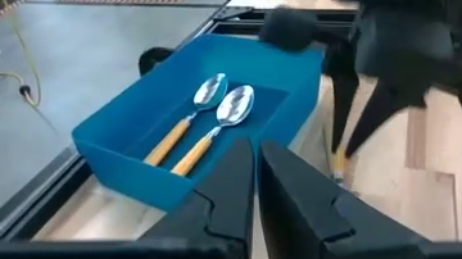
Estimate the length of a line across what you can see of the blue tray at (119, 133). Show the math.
Actual span ≈ 28.8 cm
Edge pixels: (95, 174), (315, 50)
Span in the image = sqrt((315 - 95)^2 + (174 - 50)^2) = 253 px
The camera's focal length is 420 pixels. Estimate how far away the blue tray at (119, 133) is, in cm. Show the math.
Distance from the camera = focal length * actual span / span in the image = 420 * 28.8 / 253 = 47.8 cm
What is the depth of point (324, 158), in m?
0.43
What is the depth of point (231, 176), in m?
0.08
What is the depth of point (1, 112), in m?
2.37
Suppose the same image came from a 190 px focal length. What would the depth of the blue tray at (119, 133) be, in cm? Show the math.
Distance from the camera = focal length * actual span / span in the image = 190 * 28.8 / 253 = 21.6 cm
